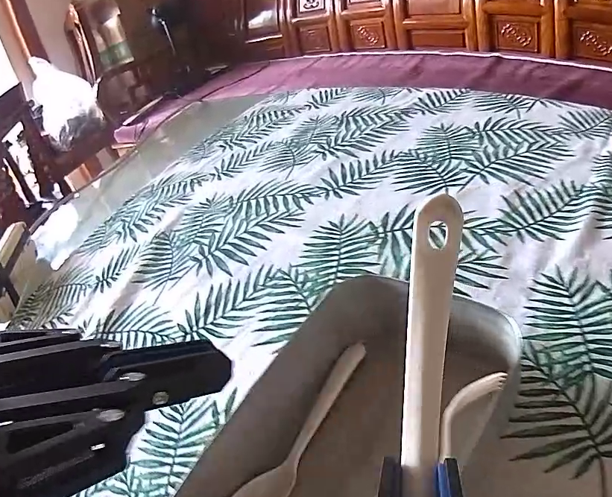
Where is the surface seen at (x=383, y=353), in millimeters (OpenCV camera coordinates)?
(50, 68, 290)

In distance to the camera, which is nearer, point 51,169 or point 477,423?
point 477,423

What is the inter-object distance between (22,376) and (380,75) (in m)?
1.12

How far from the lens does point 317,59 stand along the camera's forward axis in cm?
145.3

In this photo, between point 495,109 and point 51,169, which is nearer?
point 495,109

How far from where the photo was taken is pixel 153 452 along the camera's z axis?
29.8 centimetres

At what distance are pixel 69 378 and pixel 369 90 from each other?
25.50 inches

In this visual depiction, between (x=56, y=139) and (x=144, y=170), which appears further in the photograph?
(x=56, y=139)

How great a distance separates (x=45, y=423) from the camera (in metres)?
0.12

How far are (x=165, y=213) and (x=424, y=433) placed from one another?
525 mm

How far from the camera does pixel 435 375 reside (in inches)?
4.65

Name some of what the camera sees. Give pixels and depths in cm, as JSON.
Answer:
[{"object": "white ladle", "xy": [426, 335], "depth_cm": 12.0}, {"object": "tray", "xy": [213, 492], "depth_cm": 22.5}, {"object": "thin white curved utensil", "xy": [467, 402], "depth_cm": 23.3}, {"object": "purple cover", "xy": [496, 71], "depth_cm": 97.5}]

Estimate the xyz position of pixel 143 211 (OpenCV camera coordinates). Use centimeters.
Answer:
(-23.0, -6.0, 62.3)

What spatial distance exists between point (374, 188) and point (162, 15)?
1.57 meters

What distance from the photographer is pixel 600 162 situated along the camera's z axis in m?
0.40

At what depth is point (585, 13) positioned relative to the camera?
2.995 feet

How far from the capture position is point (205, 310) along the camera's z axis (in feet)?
1.31

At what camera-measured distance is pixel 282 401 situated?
259mm
